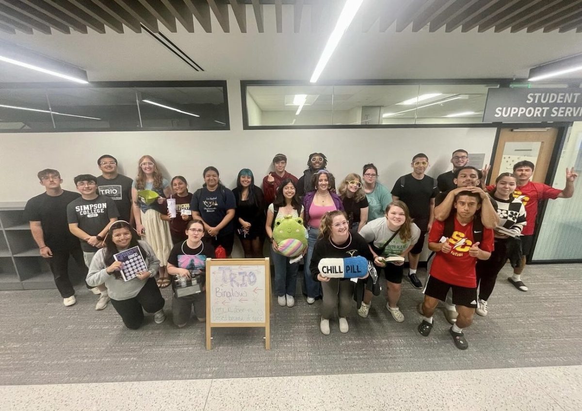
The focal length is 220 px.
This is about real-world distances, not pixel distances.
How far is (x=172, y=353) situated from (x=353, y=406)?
63.5 inches

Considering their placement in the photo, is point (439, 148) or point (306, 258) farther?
point (439, 148)

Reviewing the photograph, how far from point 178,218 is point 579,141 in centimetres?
560

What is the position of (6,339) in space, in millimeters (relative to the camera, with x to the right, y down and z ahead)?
(-2832, 1337, 2215)

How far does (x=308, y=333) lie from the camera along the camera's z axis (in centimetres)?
227

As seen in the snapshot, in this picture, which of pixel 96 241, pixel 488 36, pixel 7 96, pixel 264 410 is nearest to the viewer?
pixel 264 410

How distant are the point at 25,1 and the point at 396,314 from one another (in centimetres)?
388

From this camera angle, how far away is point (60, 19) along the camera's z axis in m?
1.55

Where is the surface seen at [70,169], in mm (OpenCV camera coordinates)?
(-3070, -499, 3092)

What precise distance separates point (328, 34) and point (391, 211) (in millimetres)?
1559

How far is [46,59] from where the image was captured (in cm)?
220

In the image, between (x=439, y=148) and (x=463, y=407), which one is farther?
(x=439, y=148)

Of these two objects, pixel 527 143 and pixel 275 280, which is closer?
pixel 275 280

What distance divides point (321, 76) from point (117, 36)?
210 cm

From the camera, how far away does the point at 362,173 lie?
330 cm

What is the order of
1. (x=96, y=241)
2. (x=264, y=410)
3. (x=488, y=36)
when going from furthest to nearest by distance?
(x=96, y=241)
(x=488, y=36)
(x=264, y=410)

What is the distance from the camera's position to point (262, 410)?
1.59 metres

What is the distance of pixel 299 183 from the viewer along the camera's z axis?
9.70 feet

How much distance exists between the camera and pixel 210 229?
2.75m

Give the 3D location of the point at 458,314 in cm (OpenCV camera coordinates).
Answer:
(159, 103, 212)

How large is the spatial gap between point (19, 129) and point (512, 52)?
5.89 metres

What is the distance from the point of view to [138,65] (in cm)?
241

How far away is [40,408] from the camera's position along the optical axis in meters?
1.62
